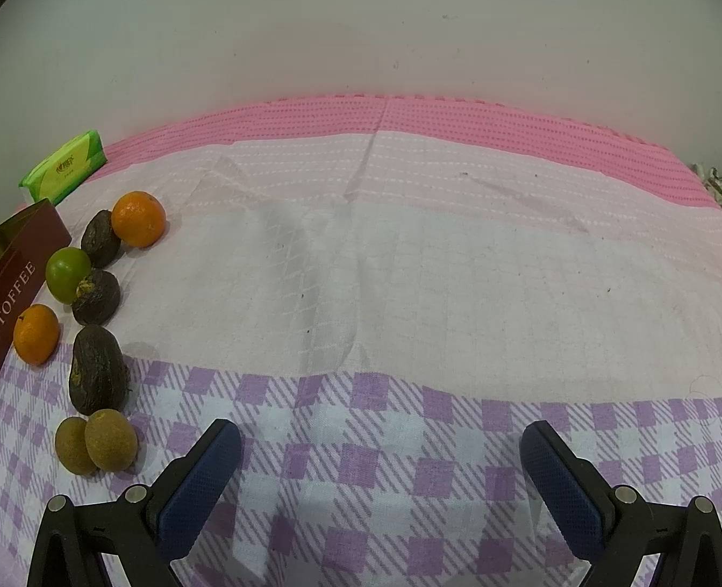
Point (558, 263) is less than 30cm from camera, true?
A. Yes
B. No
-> A.
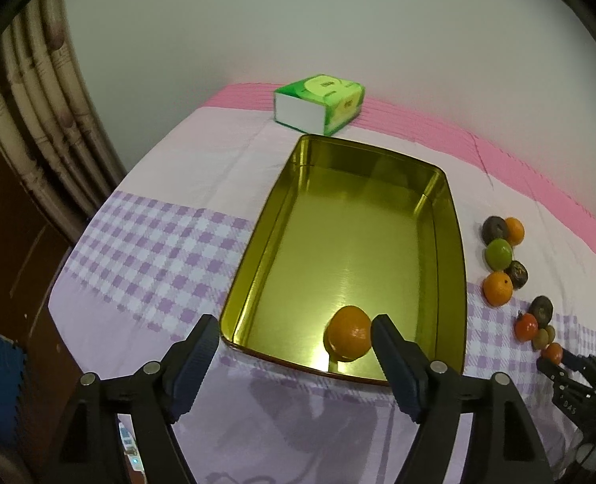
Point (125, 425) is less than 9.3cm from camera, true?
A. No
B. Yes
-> A.
